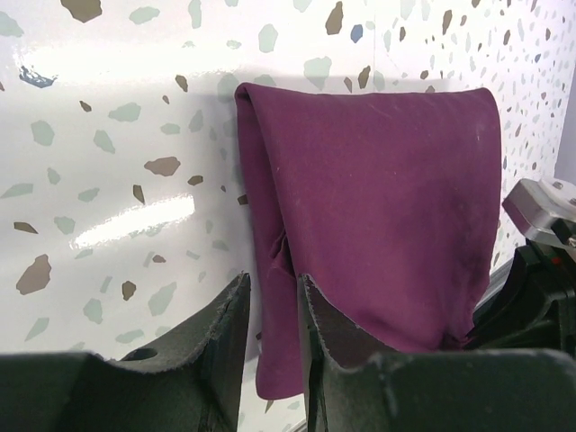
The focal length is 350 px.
Q: Please tell me the depth of pixel [517, 322] as seen from the camera.
A: about 27.1 cm
Q: Find the depth of pixel [425, 65].
A: about 34.3 cm
Q: what depth is pixel [169, 396] at
A: about 4.8 cm
Q: Find the distance between pixel [331, 102] and the camera.
A: about 21.5 cm
Q: Pixel [352, 337] nearer to the lens than pixel [54, 85]?
A: yes
Q: Quick one: depth of pixel [494, 22]?
A: about 40.5 cm
